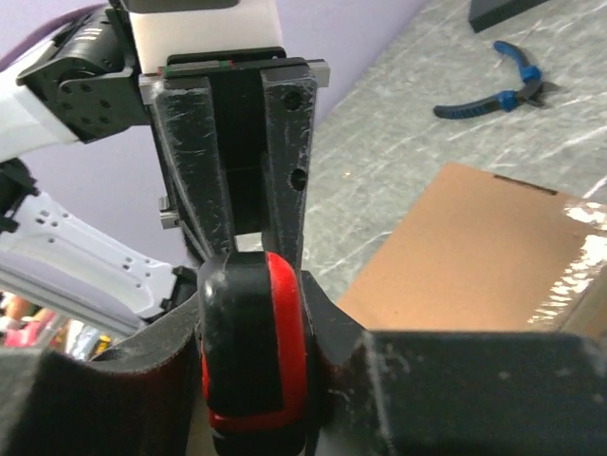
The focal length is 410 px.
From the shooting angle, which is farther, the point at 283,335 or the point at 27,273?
the point at 27,273

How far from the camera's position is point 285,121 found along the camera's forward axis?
16.6 centimetres

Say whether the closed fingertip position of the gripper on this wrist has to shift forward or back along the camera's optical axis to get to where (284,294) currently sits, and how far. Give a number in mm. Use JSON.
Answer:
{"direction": "back", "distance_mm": 67}

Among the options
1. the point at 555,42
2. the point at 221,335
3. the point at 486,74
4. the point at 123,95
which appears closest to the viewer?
the point at 221,335

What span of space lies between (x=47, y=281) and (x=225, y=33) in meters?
0.749

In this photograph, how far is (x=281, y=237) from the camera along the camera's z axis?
177 mm

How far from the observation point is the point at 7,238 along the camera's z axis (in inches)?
15.99

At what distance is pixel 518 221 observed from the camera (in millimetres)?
345

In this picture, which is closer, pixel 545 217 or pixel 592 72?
pixel 545 217

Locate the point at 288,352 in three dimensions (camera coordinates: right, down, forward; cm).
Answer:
(-0.3, 2.4, 8.0)

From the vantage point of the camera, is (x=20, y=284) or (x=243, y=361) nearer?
(x=243, y=361)

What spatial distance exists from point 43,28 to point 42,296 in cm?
60.1

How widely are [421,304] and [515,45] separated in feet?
1.318

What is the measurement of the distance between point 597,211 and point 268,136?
0.269m

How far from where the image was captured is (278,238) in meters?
0.178

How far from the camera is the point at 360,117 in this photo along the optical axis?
0.714m

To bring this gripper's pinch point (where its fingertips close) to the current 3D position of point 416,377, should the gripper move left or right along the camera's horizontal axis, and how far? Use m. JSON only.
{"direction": "right", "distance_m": 0.022}

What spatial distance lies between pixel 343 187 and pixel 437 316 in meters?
0.326

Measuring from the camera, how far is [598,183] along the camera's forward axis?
38.4cm

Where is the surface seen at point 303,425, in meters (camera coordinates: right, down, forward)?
(0.000, 0.039, 0.081)

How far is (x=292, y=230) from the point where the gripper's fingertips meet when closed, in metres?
0.036

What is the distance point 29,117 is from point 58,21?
7.4 centimetres

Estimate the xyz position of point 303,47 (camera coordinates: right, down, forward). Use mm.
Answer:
(0, -330, 750)

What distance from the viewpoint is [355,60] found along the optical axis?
0.799m

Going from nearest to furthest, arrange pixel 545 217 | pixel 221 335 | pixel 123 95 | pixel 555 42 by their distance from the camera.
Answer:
pixel 221 335, pixel 123 95, pixel 545 217, pixel 555 42

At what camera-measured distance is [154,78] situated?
0.534 ft

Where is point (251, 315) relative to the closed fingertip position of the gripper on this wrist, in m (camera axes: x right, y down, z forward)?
(0.004, -0.001, -0.070)
